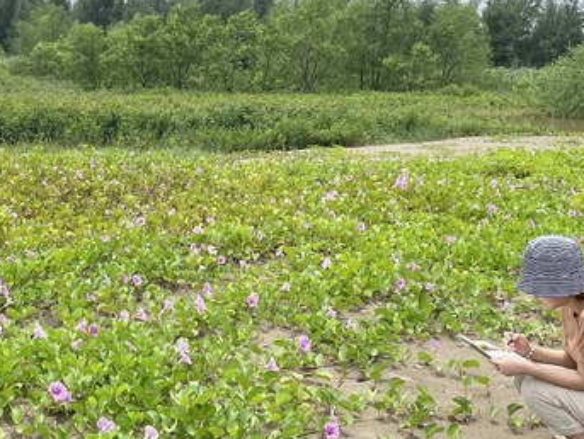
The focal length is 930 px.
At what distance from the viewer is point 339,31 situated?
45.6 meters

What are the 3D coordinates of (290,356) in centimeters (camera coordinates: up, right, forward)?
(-73, -1, 497)

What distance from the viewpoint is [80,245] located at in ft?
22.6

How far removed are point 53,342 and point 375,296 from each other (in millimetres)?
2536

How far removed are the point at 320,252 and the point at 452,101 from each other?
1243 inches

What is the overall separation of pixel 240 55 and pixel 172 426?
129ft

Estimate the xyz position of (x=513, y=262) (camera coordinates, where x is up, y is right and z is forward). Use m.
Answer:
(-0.34, 1.71, 7.53)

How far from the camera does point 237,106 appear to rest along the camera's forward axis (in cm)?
2609

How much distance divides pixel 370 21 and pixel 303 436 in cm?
4365

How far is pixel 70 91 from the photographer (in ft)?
124

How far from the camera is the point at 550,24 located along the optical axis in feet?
195

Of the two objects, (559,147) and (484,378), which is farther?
(559,147)

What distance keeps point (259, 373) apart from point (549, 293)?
154cm

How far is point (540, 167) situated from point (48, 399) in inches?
391

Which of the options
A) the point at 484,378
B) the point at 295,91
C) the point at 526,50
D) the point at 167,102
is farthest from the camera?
the point at 526,50

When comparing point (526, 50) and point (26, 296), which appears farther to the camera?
point (526, 50)

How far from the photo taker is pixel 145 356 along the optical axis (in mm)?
4601

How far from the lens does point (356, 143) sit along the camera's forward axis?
21379mm

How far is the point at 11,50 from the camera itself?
67.6 metres

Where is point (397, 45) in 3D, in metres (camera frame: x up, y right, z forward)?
(8.68, 5.16, 47.23)

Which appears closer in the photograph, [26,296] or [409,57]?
[26,296]

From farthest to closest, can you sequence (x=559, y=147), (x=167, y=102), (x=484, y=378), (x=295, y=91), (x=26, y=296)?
(x=295, y=91), (x=167, y=102), (x=559, y=147), (x=26, y=296), (x=484, y=378)

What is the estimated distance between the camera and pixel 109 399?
4082 mm
